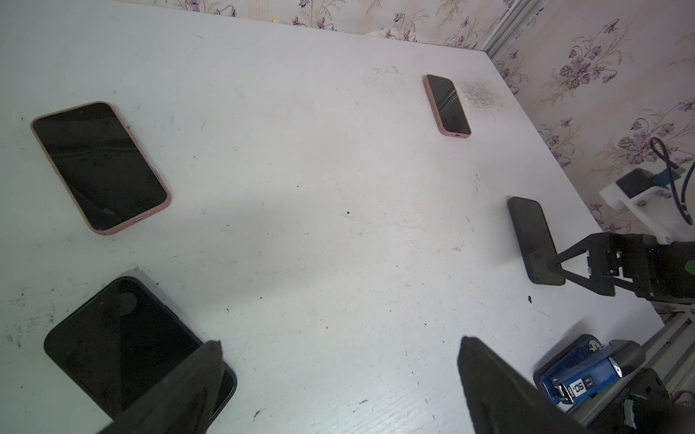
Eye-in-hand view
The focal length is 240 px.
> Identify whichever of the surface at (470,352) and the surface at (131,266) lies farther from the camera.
The surface at (131,266).
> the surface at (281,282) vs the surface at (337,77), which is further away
The surface at (337,77).
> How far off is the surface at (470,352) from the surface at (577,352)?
440 millimeters.
